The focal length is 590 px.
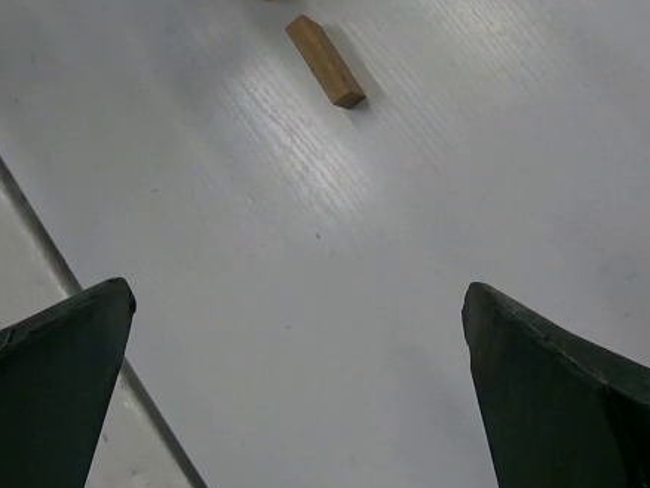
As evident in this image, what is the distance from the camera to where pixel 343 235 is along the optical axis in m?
0.389

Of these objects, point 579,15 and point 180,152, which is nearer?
point 579,15

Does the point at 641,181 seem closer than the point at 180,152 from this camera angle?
Yes

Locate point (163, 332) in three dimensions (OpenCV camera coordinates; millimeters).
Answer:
(-124, 69, 452)

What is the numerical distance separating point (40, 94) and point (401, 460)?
1.313 feet

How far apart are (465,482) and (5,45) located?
1.625 feet

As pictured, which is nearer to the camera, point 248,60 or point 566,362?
point 566,362

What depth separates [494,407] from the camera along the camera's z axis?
0.125 m

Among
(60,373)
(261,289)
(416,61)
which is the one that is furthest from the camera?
(261,289)

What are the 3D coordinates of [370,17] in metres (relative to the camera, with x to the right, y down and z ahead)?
(0.029, -0.145, 0.367)

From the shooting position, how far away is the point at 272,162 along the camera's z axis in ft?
1.322

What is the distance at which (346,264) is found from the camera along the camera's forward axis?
39.0 cm

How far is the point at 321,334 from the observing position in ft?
1.322

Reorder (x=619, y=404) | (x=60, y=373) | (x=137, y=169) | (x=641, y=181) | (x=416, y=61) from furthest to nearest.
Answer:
(x=137, y=169), (x=416, y=61), (x=641, y=181), (x=60, y=373), (x=619, y=404)

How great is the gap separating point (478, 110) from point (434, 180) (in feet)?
0.162

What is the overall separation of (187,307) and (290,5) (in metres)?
0.230

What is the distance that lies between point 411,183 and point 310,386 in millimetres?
157

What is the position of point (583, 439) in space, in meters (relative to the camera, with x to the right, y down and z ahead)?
(0.036, 0.027, 0.082)

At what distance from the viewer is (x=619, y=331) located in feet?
1.096

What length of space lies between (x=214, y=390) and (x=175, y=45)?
0.847 feet

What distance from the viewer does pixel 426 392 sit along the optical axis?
38.0cm

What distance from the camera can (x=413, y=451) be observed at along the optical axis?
387mm

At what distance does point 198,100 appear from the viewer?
419mm
